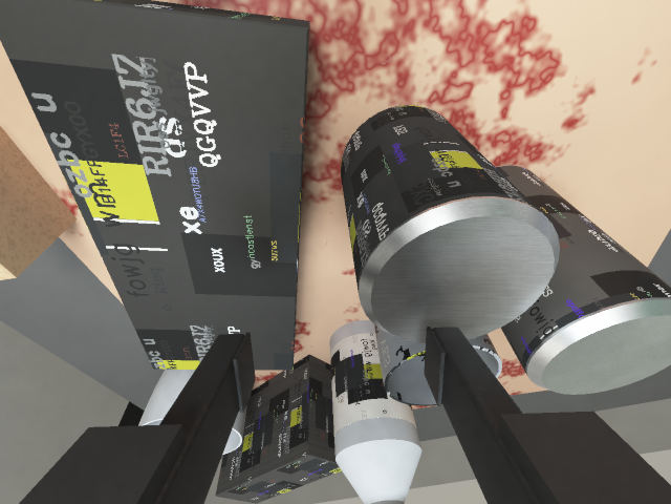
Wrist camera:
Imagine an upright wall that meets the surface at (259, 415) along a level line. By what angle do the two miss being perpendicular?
About 90 degrees.
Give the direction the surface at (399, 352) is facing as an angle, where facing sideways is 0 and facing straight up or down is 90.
About 0 degrees.
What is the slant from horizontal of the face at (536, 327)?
About 90 degrees.
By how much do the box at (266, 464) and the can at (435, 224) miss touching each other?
About 17.9 cm.
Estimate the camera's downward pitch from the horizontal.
About 50 degrees.
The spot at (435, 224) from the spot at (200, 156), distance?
About 11.7 cm.
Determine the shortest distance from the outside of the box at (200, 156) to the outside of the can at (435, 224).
About 2.3 cm.
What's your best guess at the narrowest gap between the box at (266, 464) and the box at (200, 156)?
About 3.5 cm.
